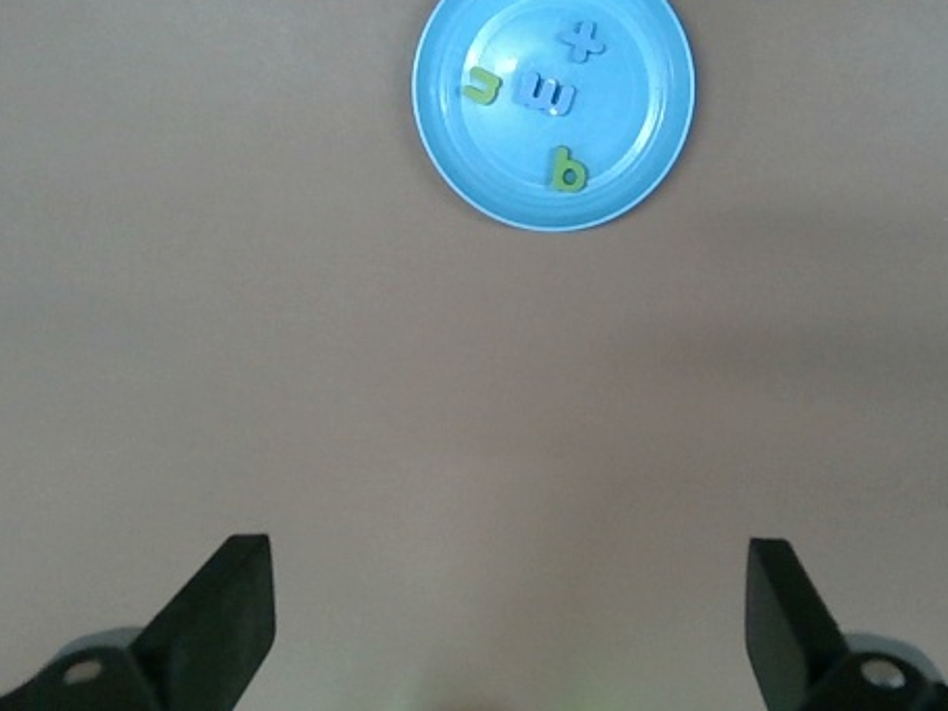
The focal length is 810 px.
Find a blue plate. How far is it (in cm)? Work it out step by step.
Location: (556, 77)
Opposite edges: (414, 87), (693, 87)
Apparent span = 693 - 414 = 279 px
Physical span ≈ 19.9 cm
Depth = focal length × physical span / apparent span = 810 × 19.9 / 279 = 57.8 cm
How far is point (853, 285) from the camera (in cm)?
62.3
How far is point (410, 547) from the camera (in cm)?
67.2
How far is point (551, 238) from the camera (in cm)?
61.7
